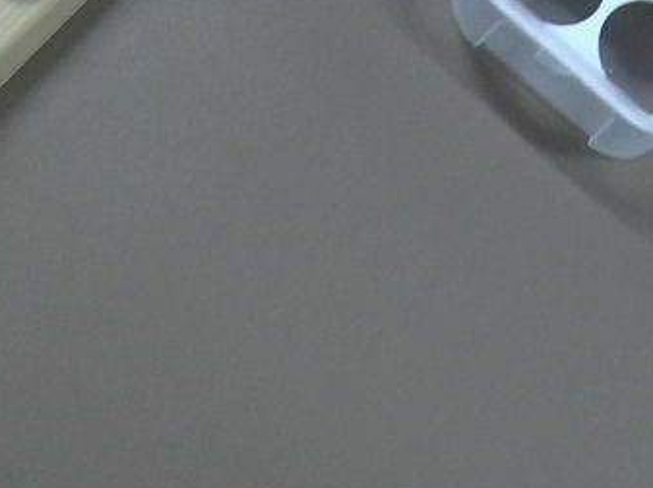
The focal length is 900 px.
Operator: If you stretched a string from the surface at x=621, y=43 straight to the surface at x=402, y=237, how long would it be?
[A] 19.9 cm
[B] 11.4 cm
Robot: B
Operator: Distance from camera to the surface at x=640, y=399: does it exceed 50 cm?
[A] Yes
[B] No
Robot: B
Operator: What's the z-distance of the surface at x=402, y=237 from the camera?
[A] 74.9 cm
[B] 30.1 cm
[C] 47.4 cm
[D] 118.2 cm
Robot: B
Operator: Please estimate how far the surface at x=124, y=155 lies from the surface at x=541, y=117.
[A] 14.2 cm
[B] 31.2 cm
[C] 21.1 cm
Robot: A
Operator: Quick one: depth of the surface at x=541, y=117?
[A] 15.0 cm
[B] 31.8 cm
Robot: B
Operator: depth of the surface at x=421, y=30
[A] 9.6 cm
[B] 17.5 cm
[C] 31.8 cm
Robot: C
